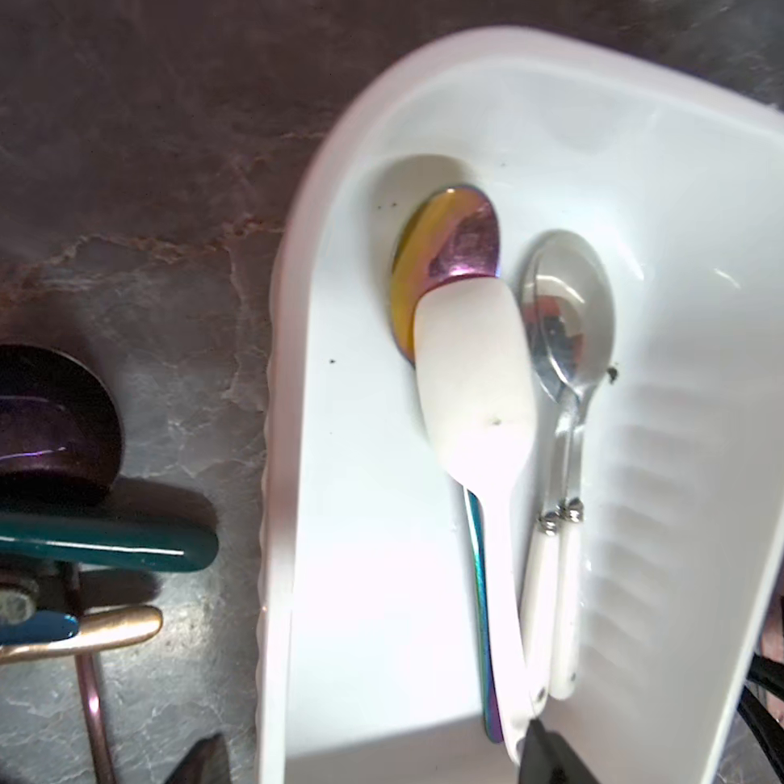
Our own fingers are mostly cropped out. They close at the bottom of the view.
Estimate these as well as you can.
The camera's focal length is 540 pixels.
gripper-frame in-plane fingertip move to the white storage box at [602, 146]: Right by 6.1 cm, up by 9.1 cm.
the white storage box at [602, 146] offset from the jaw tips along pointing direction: 10.6 cm.
